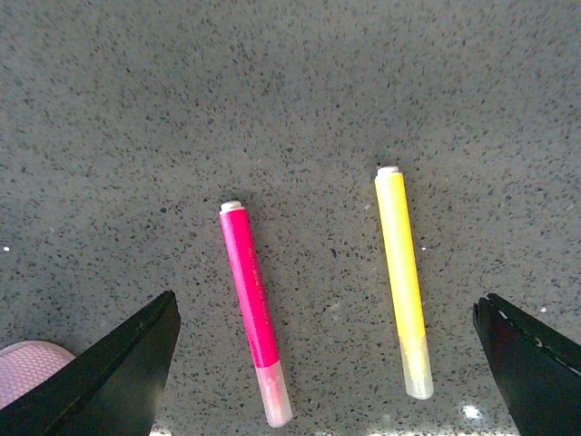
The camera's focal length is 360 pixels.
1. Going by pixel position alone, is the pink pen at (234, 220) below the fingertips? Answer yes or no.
No
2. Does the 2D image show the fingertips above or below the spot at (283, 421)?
Above
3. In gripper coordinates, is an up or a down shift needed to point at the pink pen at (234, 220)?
Down
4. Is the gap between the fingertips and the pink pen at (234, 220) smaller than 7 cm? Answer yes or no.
No
